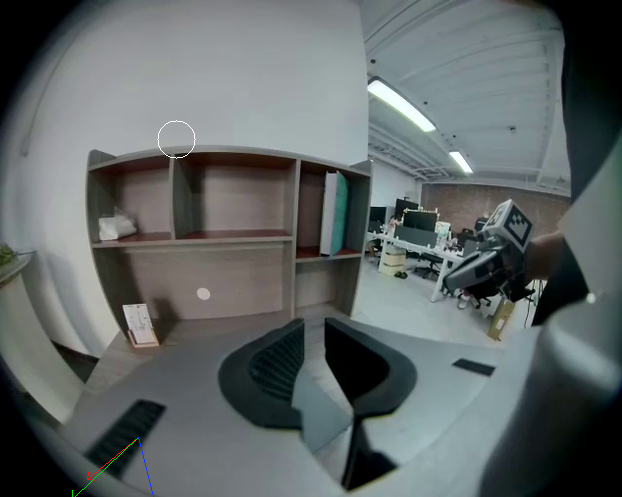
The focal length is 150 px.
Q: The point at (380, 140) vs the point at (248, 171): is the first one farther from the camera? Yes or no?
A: Yes.
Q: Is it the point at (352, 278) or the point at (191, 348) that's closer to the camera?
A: point at (191, 348)
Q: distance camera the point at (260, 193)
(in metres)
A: 0.456
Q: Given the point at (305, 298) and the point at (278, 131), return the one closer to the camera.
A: point at (278, 131)
